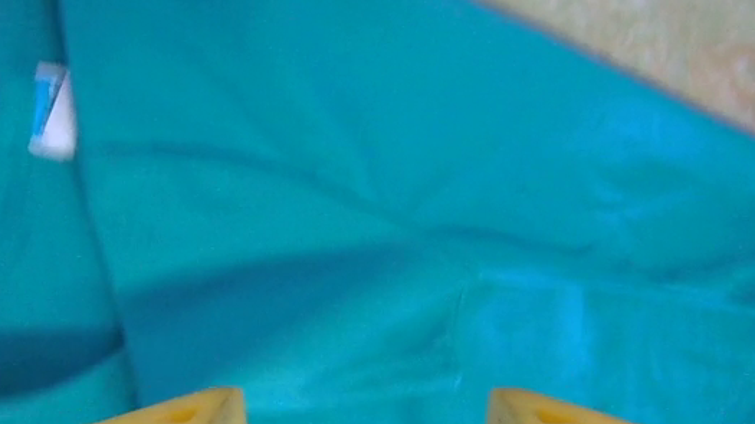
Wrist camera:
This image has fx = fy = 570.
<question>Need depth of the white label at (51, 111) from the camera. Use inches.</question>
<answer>6.7 inches</answer>
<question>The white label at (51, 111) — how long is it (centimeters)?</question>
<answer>2.9 centimeters</answer>
